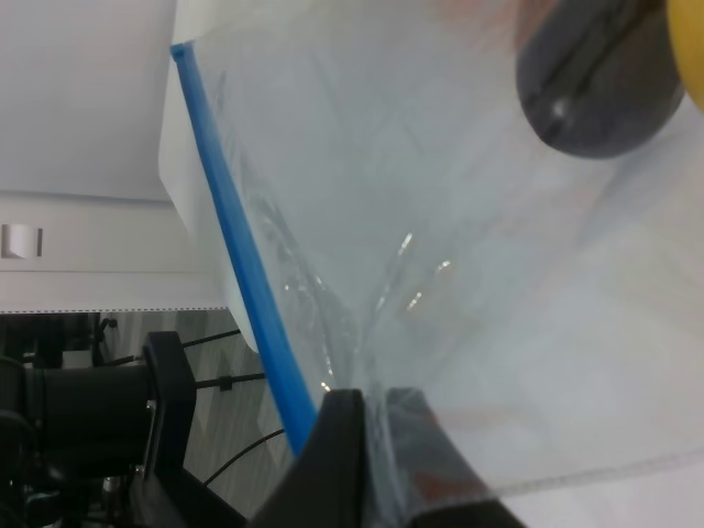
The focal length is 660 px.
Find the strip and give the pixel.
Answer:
(242, 265)

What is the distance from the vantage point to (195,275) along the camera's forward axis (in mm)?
1549

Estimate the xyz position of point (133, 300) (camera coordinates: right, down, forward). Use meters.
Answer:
(-0.504, 0.076, 1.554)

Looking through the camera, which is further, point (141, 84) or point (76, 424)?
point (141, 84)

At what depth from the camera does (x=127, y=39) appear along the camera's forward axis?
0.824 metres

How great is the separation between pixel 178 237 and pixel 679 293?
136.7cm

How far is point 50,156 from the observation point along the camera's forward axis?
882 millimetres

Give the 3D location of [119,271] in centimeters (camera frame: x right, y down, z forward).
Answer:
(-51.9, 0.7, 150.3)

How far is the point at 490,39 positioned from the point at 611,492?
19.2 cm

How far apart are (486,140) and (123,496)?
0.495 metres

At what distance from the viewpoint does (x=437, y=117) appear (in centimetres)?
32.2

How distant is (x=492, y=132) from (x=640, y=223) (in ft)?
0.279

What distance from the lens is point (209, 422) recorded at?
341.4cm

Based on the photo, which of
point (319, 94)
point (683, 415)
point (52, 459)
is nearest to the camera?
point (683, 415)

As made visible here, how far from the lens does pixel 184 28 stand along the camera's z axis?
0.776 meters

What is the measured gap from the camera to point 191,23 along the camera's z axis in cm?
74.4

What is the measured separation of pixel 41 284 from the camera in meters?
1.486

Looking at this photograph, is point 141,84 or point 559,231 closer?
point 559,231
